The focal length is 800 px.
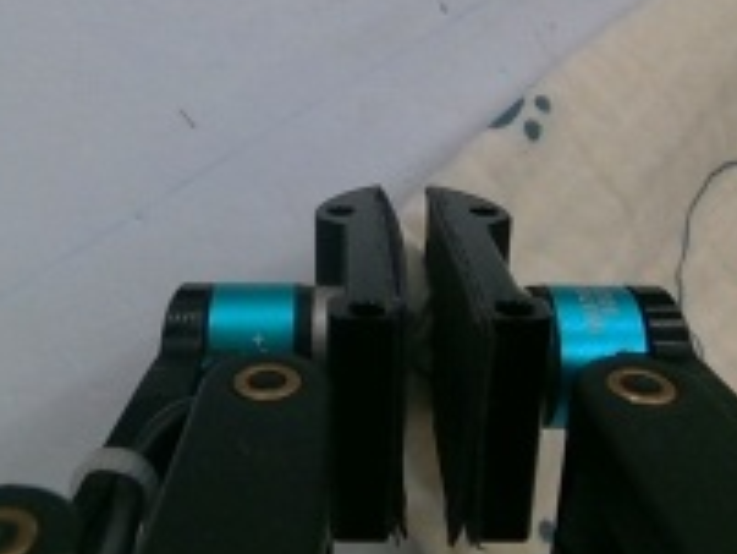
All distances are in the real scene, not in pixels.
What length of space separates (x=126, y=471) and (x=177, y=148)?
96 millimetres

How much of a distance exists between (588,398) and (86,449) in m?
0.084

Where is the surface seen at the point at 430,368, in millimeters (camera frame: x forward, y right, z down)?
(101, 8, 11)

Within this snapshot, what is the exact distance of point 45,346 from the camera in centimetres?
13.1

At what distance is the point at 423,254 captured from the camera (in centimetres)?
11.1

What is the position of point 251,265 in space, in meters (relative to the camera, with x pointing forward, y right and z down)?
(0.143, -0.021, -0.002)

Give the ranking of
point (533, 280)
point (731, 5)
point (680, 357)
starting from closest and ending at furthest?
point (680, 357)
point (533, 280)
point (731, 5)

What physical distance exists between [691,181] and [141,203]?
10.6cm

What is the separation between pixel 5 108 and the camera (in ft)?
0.493

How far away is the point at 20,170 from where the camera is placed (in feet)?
0.474

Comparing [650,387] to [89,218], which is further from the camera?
[89,218]

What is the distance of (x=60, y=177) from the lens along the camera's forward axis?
145 millimetres

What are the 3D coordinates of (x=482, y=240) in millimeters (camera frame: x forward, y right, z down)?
(93, 13, -4)

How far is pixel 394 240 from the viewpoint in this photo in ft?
0.314

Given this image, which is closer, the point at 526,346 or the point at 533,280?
the point at 526,346

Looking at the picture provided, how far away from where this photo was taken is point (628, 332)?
0.272 ft

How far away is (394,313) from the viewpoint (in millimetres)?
79

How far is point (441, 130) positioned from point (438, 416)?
80 millimetres

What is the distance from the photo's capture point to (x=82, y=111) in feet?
0.500

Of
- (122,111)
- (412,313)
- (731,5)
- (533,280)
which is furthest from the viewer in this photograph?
(731,5)

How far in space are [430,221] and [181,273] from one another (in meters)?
0.056

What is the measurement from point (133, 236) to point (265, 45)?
53 millimetres

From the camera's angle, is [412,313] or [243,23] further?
[243,23]
